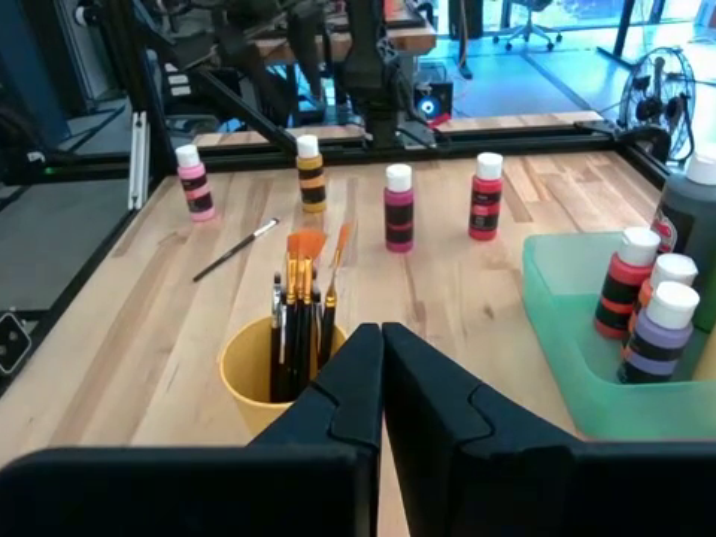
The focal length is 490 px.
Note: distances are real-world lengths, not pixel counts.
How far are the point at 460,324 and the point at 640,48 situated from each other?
4737mm

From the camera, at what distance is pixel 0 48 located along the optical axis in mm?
2821

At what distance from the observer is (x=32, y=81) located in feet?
10.256

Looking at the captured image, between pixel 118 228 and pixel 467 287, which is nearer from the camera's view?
pixel 467 287

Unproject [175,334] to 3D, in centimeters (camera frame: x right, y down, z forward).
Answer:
(-18.0, 6.5, 47.1)

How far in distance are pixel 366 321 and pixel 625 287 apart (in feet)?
0.741

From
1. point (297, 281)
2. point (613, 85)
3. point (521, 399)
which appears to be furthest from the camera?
point (613, 85)

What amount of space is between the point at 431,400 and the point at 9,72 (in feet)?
12.324

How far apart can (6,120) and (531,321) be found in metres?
0.799

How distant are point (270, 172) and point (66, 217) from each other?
2.173 m

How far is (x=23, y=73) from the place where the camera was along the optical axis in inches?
118.96

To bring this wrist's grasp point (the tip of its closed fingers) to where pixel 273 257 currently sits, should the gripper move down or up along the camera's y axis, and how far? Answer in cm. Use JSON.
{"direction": "up", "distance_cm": 3.1}

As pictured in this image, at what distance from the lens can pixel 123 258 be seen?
23.14 inches

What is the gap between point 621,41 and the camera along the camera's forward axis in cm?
408.4

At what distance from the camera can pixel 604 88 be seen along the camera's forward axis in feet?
11.287

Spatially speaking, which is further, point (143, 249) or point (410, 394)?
point (143, 249)

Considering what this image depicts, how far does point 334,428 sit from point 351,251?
1.688 feet

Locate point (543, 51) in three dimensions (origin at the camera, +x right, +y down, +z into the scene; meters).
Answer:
(1.679, -1.967, 4.378)

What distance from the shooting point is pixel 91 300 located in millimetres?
520

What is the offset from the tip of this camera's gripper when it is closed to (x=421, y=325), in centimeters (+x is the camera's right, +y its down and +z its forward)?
(5.3, 3.7, 35.4)

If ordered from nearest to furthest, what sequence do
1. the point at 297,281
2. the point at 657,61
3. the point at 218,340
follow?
the point at 297,281 → the point at 218,340 → the point at 657,61

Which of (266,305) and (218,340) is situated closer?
(218,340)

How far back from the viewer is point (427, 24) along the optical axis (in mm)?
1684

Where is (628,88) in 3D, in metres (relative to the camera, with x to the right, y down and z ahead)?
(1.288, -0.857, 2.311)

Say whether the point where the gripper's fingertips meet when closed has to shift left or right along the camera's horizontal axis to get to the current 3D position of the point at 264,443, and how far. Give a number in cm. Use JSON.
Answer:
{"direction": "left", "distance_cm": 1.8}

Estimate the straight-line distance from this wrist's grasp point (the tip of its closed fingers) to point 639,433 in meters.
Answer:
0.318

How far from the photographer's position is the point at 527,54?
4.322 m
